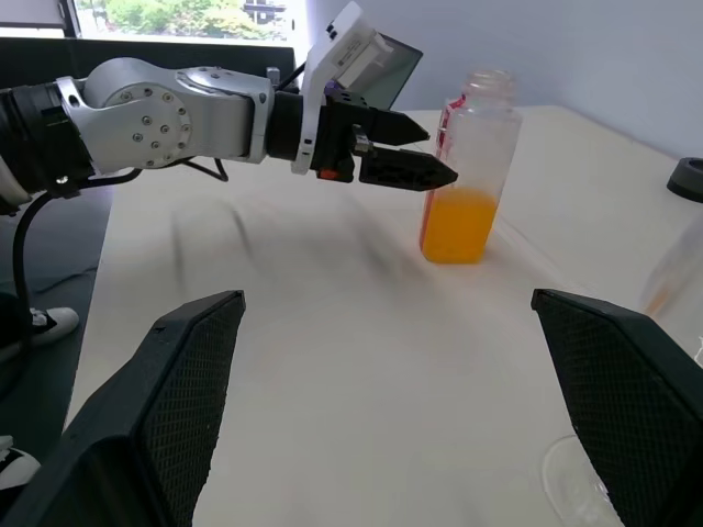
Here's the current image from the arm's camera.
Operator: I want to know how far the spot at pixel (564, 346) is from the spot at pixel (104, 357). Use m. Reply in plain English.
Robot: Just about 0.278 m.
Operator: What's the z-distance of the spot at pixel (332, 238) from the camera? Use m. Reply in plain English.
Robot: Around 0.405 m.
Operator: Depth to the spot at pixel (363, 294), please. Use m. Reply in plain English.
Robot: Depth: 0.347 m.
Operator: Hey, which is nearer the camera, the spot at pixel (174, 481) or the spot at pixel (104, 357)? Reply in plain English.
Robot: The closer one is the spot at pixel (174, 481).
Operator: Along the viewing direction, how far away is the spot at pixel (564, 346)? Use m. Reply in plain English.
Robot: Approximately 0.091 m.
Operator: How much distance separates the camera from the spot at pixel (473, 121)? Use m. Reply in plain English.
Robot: That's 0.303 m.
